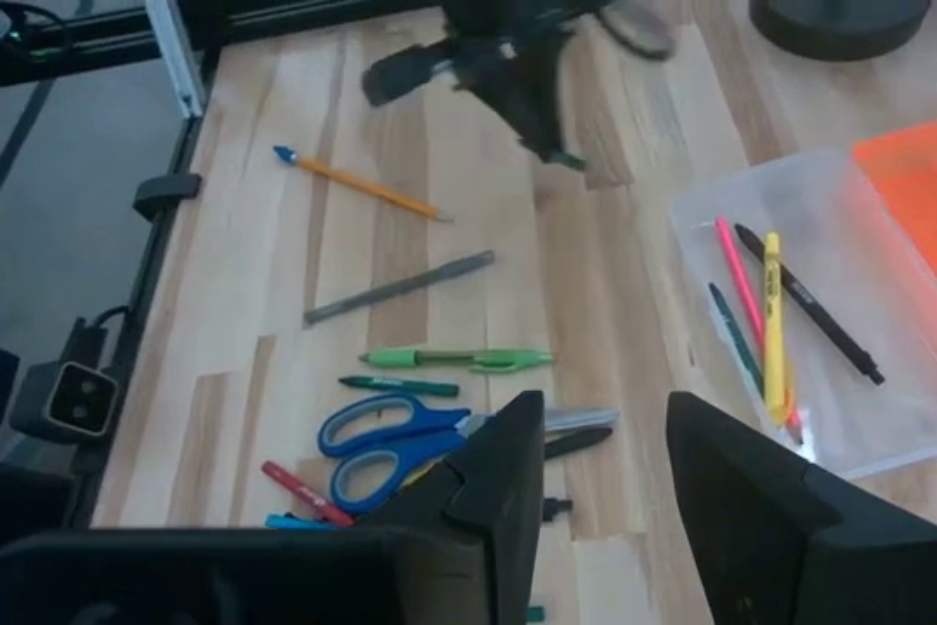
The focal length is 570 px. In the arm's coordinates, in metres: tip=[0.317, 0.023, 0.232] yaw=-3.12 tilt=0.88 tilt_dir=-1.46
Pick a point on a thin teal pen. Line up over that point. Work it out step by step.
Thin teal pen: pixel (715, 292)
Where the gripper would land: (617, 559)
Offset right in the picture ≈ 0.076 m
Offset up in the picture ≈ 0.169 m
Picture right, in the arm's axes = (cos(yaw), sin(yaw)) = (cos(-3.12), sin(-3.12)) = (-1.000, -0.022)
Picture up, in the arm's axes = (-sin(yaw), cos(yaw)) = (0.022, -1.000)
Move = offset right · picture right + offset up · picture up = 0.076 · (-1.000, -0.022) + 0.169 · (0.022, -1.000) = (-0.072, -0.171) m
New position = tip + move = (0.317, 0.023) + (-0.072, -0.171) = (0.245, -0.148) m
Length of the move = √((-0.072)² + (-0.171)²) = 0.186 m
Already lined up (within 0.02 m)? 0.186 ≥ 0.02, so no
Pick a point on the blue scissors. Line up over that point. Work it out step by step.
Blue scissors: pixel (406, 443)
Where the gripper would land: (617, 559)
Offset right in the picture ≈ -0.131 m
Offset up in the picture ≈ 0.069 m
Picture right, in the arm's axes = (cos(yaw), sin(yaw)) = (cos(-3.12), sin(-3.12)) = (-1.000, -0.022)
Picture up, in the arm's axes = (-sin(yaw), cos(yaw)) = (0.022, -1.000)
Move = offset right · picture right + offset up · picture up = -0.131 · (-1.000, -0.022) + 0.069 · (0.022, -1.000) = (0.133, -0.066) m
New position = tip + move = (0.317, 0.023) + (0.133, -0.066) = (0.450, -0.043) m
Length of the move = √(0.133² + (-0.066)²) = 0.148 m
Already lined up (within 0.02 m)? 0.148 ≥ 0.02, so no
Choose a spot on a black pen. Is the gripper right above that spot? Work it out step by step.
Black pen: pixel (858, 356)
Where the gripper would land: (617, 559)
Offset right in the picture ≈ 0.156 m
Offset up in the picture ≈ 0.115 m
Picture right, in the arm's axes = (cos(yaw), sin(yaw)) = (cos(-3.12), sin(-3.12)) = (-1.000, -0.022)
Picture up, in the arm's axes = (-sin(yaw), cos(yaw)) = (0.022, -1.000)
Move = offset right · picture right + offset up · picture up = 0.156 · (-1.000, -0.022) + 0.115 · (0.022, -1.000) = (-0.153, -0.118) m
New position = tip + move = (0.317, 0.023) + (-0.153, -0.118) = (0.164, -0.095) m
Length of the move = √((-0.153)² + (-0.118)²) = 0.193 m
Lined up (within 0.02 m)? 0.193 ≥ 0.02, so no
